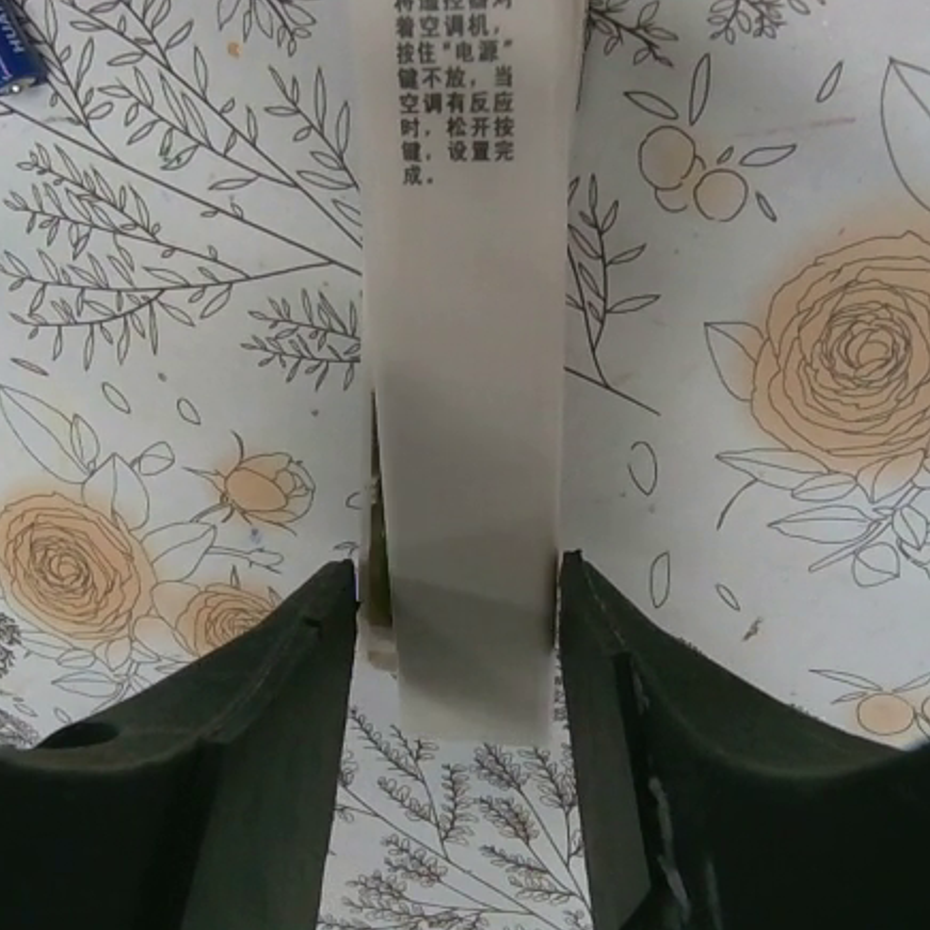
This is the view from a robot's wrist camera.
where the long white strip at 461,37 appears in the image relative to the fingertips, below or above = above
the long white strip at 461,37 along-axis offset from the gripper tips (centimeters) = 3.0
